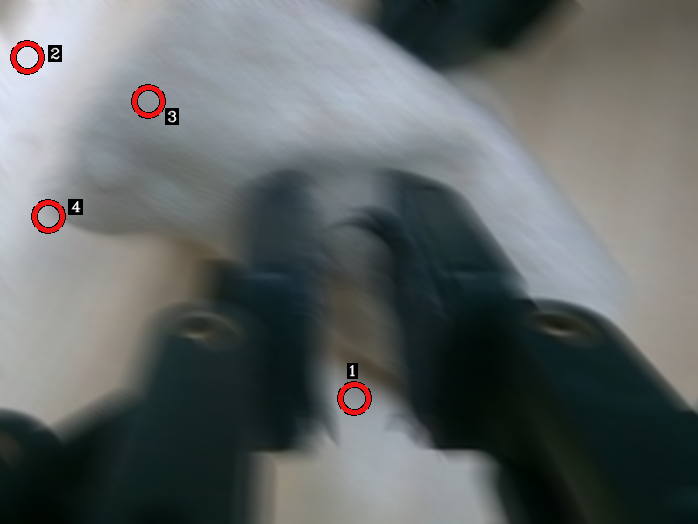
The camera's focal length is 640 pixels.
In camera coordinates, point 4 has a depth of 0.13 meters.
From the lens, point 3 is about 0.08 meters away.
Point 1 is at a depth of 0.13 meters.
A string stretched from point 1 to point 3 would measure 0.08 meters.
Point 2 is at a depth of 0.13 meters.
